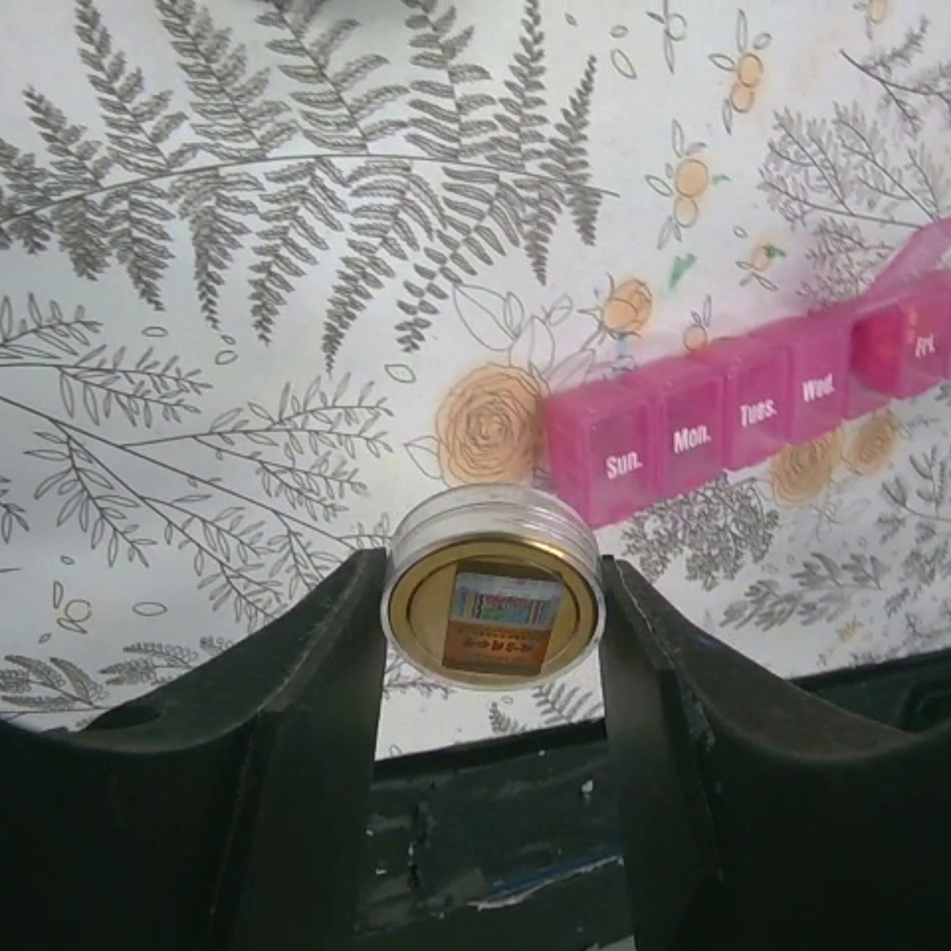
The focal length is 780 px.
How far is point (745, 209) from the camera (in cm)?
25.2
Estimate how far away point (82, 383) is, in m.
0.175
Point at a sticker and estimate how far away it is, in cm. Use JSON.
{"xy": [506, 605], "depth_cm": 13.3}
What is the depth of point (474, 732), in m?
0.271
